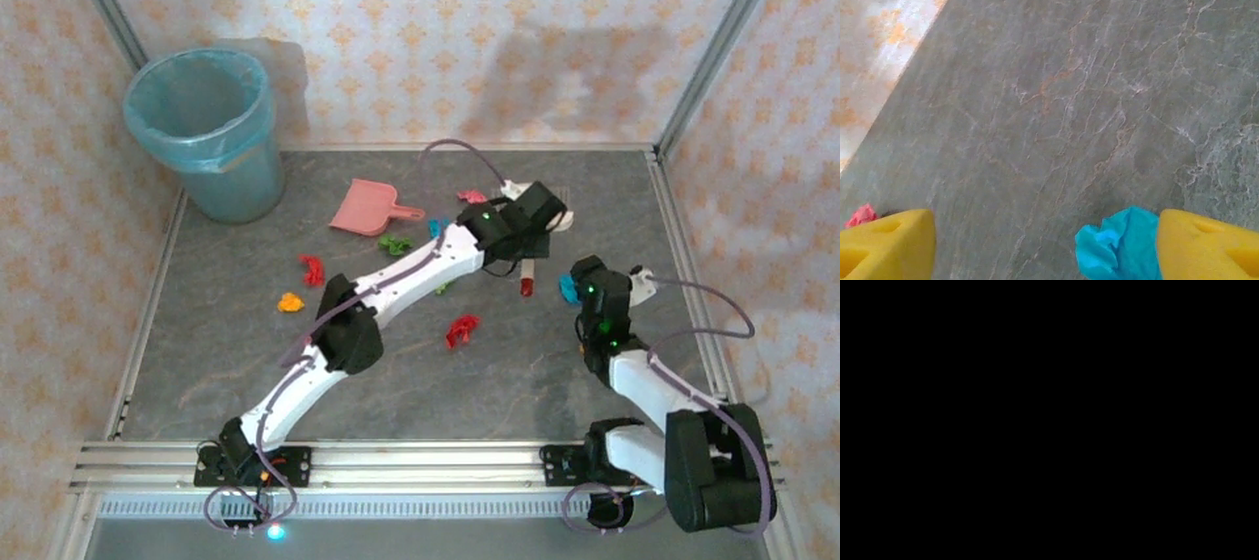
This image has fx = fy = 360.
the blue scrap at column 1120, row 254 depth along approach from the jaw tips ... 5.1 centimeters
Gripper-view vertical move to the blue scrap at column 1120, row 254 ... down
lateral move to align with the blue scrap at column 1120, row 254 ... 3.5 centimeters to the right
